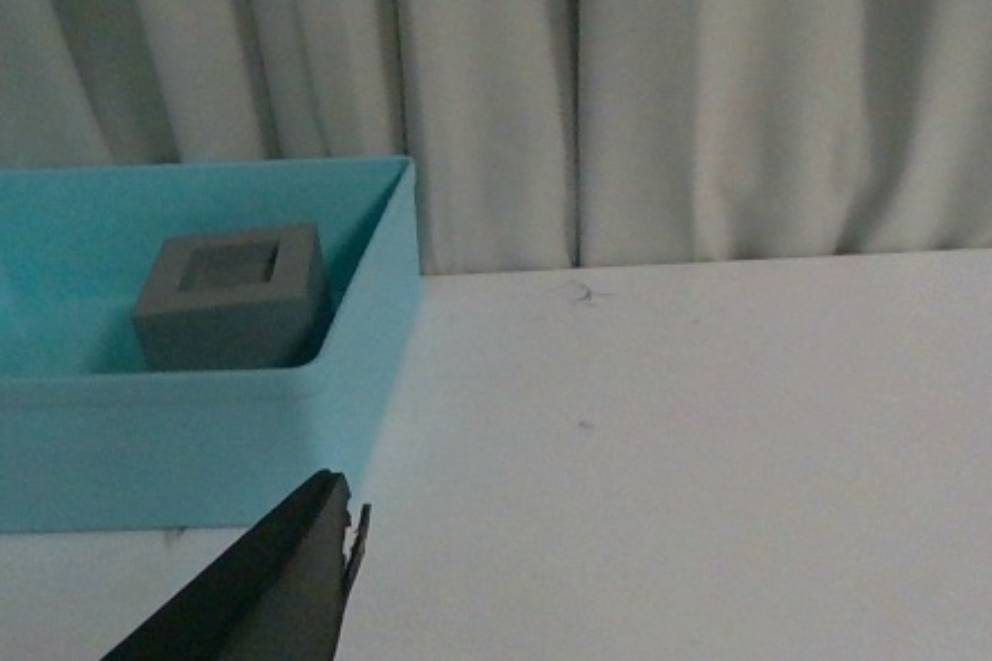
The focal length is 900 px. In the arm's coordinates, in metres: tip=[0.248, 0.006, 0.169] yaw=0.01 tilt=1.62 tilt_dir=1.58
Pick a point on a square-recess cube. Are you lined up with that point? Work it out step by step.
Square-recess cube: at (229, 299)
Where the gripper would land if lowered vertically: below the picture
Error right in the picture ≈ -0.217 m
Error up in the picture ≈ 0.345 m
Picture right, in the arm's axes = (cos(yaw), sin(yaw)) = (cos(0.01), sin(0.01)) = (1.000, 0.010)
Picture up, in the arm's axes = (-sin(yaw), cos(yaw)) = (-0.010, 1.000)
Move = error right · picture right + error up · picture up = -0.217 · (1.000, 0.010) + 0.345 · (-0.010, 1.000) = (-0.220, 0.343) m
New position = tip + move = (0.248, 0.006) + (-0.220, 0.343) = (0.028, 0.349) m
Length of the move = √((-0.220)² + 0.343²) = 0.407 m
Lined up (within 0.02 m)? 0.407 ≥ 0.02, so no
